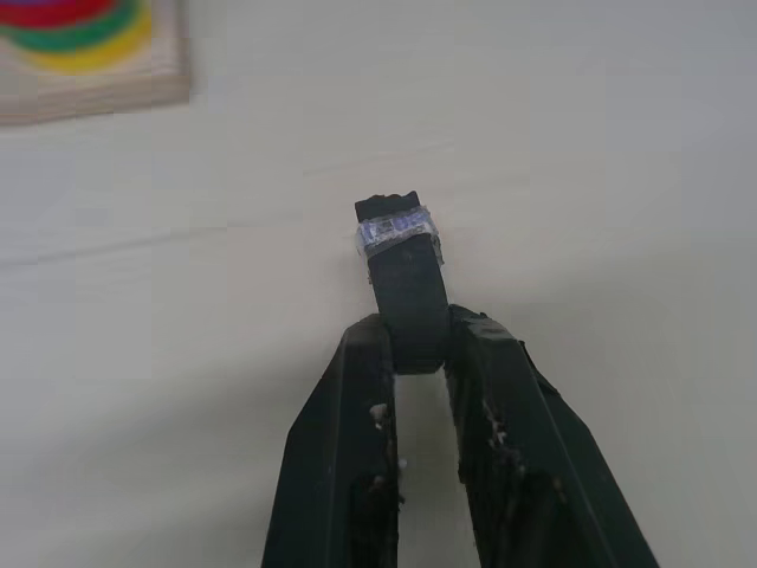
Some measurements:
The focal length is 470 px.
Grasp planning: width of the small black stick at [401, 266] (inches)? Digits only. 0.6
